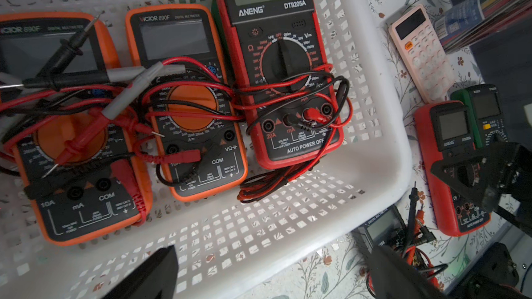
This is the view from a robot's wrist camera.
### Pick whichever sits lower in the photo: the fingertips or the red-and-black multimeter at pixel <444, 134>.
The fingertips

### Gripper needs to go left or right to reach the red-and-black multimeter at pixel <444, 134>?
right

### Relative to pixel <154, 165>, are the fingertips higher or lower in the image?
Lower

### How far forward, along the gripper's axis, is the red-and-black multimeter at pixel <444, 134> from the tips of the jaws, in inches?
8.6

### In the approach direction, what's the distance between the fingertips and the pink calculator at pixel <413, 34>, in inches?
12.1

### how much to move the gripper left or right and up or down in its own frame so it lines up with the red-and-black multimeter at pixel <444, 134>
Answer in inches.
right 10.3 and down 1.8

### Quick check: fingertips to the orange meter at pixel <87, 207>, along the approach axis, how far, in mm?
63

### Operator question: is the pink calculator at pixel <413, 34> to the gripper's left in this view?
Nope

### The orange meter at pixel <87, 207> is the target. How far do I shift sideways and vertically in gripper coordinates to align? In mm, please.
left 147 and down 32

